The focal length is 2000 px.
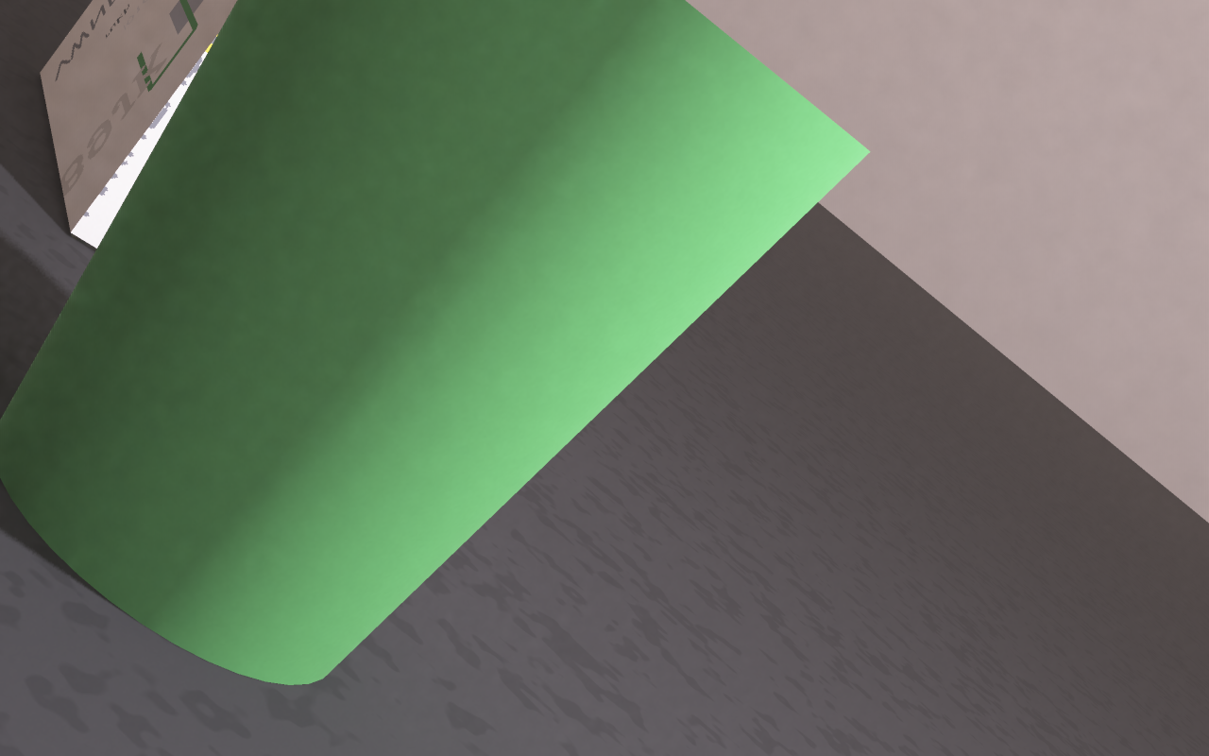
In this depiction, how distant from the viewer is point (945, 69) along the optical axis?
2934 mm

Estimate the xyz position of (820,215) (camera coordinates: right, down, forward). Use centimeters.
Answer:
(28.3, -21.2, 262.4)

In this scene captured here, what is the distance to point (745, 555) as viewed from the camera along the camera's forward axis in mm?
523

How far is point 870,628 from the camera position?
1.815ft

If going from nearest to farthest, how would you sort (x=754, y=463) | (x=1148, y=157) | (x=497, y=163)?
(x=497, y=163)
(x=754, y=463)
(x=1148, y=157)

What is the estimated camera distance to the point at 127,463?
24.2 centimetres

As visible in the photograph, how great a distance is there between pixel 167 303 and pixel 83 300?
1.8 centimetres

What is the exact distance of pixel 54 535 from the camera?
247mm

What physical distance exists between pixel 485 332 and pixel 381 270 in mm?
14

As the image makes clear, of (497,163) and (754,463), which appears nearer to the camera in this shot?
(497,163)

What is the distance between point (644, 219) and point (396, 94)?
0.032m

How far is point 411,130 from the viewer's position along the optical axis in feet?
0.741

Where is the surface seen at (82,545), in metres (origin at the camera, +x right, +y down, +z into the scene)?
(-0.064, 0.021, 0.245)

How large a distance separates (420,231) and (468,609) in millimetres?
120

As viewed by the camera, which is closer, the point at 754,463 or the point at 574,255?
the point at 574,255

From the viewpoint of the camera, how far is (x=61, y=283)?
33.3cm

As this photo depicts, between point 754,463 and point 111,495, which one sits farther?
point 754,463

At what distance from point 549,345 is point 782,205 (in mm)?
33

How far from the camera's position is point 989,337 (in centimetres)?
293.4

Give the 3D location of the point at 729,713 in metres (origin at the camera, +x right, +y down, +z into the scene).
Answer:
(0.024, 0.065, 0.389)

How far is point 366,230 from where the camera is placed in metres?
0.229

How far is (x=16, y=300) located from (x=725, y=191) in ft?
0.432

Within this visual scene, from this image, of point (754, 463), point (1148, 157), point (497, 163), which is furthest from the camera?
point (1148, 157)
